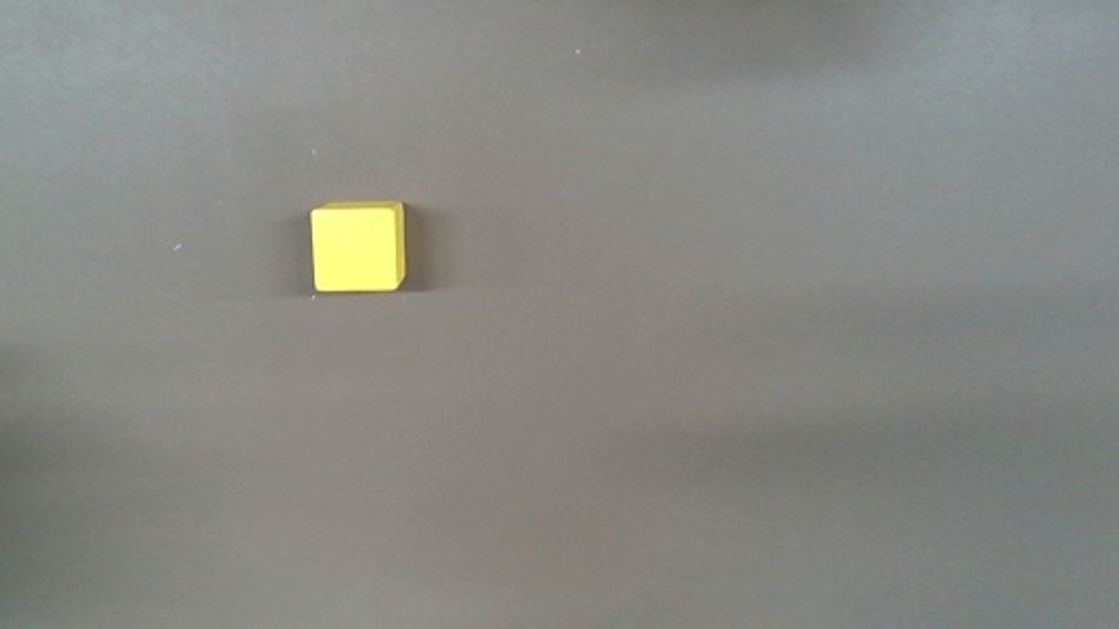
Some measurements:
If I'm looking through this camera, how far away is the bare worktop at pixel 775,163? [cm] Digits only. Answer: 50.6
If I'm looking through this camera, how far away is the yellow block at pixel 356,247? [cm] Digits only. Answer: 49.0
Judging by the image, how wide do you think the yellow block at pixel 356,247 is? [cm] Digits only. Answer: 5.7
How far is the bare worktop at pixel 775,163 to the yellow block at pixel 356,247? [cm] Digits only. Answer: 26.2
